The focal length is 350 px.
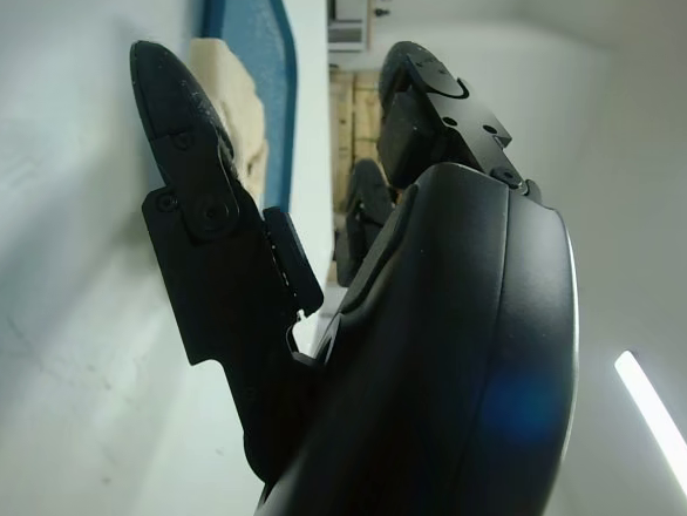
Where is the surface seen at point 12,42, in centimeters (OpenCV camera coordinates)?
(-8.8, -5.7, 8.4)

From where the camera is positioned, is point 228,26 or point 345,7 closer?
point 228,26

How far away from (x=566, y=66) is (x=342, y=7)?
2248mm

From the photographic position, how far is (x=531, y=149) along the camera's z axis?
3568 mm

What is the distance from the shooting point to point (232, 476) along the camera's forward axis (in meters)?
0.286

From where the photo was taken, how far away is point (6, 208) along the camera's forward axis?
8.9 cm

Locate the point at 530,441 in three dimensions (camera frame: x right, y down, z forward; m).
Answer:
(0.028, 0.027, 0.055)

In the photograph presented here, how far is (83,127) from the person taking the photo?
0.367ft

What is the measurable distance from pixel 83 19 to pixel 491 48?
13.217 ft

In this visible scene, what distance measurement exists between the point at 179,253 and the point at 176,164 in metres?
0.020

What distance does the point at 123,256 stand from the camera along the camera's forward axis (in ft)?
0.456

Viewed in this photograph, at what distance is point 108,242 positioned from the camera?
0.129 meters

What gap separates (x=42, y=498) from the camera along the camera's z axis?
0.355 ft

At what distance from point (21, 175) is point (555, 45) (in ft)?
13.741

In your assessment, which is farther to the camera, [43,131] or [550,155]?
[550,155]

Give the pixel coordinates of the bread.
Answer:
[237,102]

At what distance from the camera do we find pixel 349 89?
3.420 metres

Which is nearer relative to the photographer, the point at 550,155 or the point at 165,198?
the point at 165,198
